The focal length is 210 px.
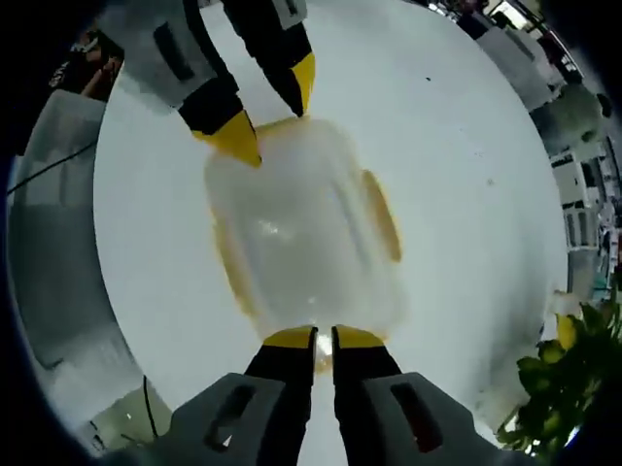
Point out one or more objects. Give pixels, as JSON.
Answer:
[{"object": "near-end yellow latch", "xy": [321, 357]}]

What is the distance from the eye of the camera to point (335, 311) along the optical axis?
0.20 meters

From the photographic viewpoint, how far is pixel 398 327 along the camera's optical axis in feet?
0.68

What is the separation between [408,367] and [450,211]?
8.17 inches

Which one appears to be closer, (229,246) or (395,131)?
(229,246)

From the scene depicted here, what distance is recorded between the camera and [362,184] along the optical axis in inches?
8.20

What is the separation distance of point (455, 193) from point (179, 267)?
0.34m

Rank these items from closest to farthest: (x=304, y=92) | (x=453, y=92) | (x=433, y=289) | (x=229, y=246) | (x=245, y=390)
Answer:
(x=245, y=390)
(x=304, y=92)
(x=229, y=246)
(x=433, y=289)
(x=453, y=92)

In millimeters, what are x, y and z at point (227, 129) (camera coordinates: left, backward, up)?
(42, -80, 50)

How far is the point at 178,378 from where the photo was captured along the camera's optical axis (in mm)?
166

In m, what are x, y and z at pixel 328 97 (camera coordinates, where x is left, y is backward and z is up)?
(-0.013, -0.210, 0.171)

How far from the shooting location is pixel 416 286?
8.32 inches

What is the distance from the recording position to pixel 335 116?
21.0cm

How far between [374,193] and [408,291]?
11.5cm

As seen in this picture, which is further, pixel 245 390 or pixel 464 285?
pixel 464 285

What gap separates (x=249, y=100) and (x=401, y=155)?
0.20 meters

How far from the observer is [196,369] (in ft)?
0.56

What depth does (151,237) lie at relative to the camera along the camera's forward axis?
17.4 cm
